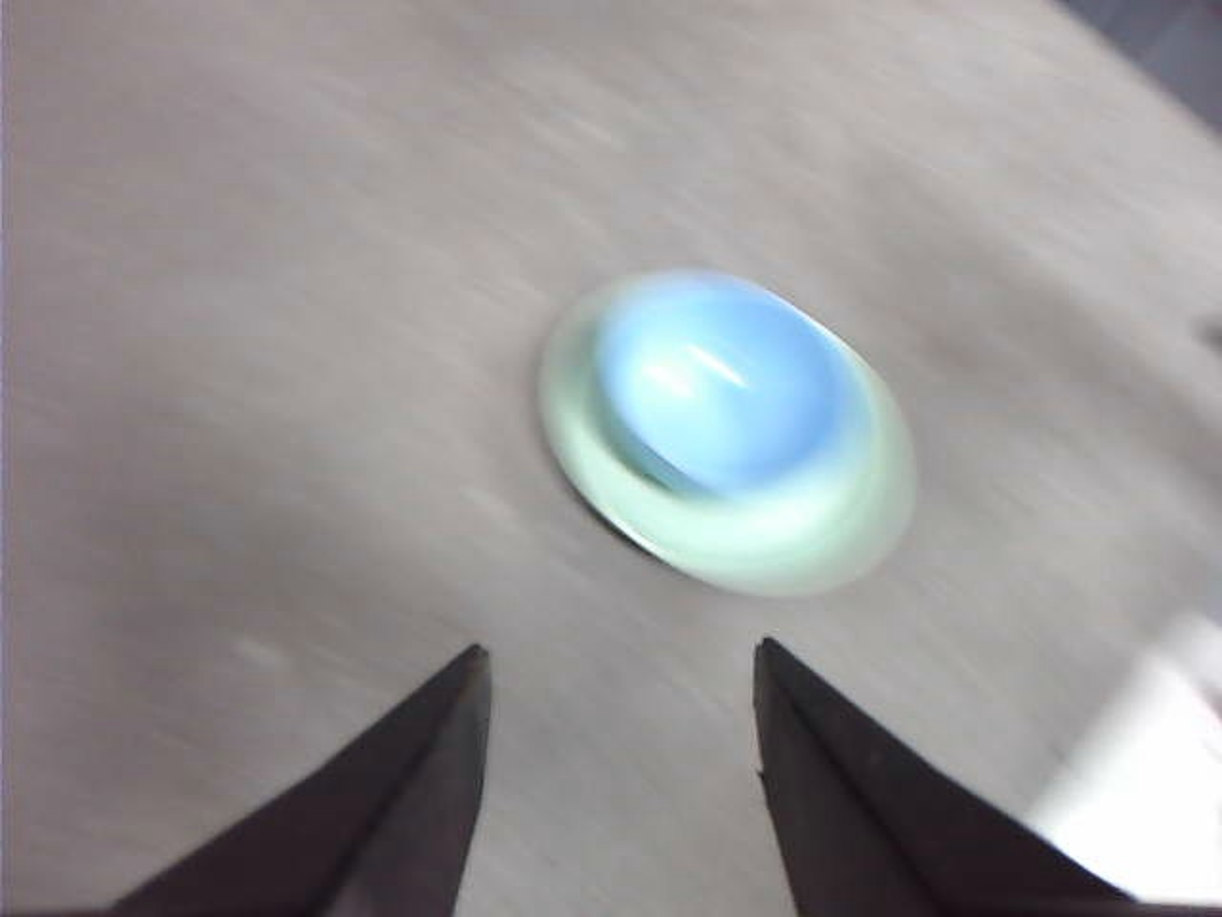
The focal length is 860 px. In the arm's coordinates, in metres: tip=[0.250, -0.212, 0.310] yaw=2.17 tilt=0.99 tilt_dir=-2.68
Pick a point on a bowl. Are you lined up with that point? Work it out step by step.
Bowl: at (724, 392)
Where the gripper would land if lowered vertically: below the picture
Gap right in the picture ≈ 0.114 m
Gap up in the picture ≈ 0.283 m
Picture right, in the arm's axes = (cos(yaw), sin(yaw)) = (cos(2.17), sin(2.17)) = (-0.564, 0.826)
Picture up, in the arm's axes = (-sin(yaw), cos(yaw)) = (-0.826, -0.564)
Move = gap right · picture right + gap up · picture up = 0.114 · (-0.564, 0.826) + 0.283 · (-0.826, -0.564) = (-0.298, -0.065) m
New position = tip + move = (0.250, -0.212) + (-0.298, -0.065) = (-0.048, -0.277) m
Distance to move = √((-0.298)² + (-0.065)²) = 0.305 m
Lined up (within 0.02 m)? 0.305 ≥ 0.02, so no
